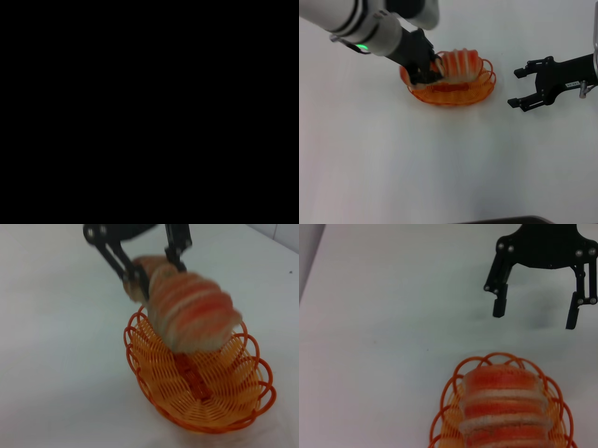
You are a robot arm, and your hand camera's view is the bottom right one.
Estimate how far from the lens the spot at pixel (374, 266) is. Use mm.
454 mm
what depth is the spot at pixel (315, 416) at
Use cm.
34.8 cm
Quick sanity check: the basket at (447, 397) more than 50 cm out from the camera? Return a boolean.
false
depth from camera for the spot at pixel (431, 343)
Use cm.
35.7 cm
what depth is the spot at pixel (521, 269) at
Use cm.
37.8 cm
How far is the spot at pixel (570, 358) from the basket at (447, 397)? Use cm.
13.8 cm
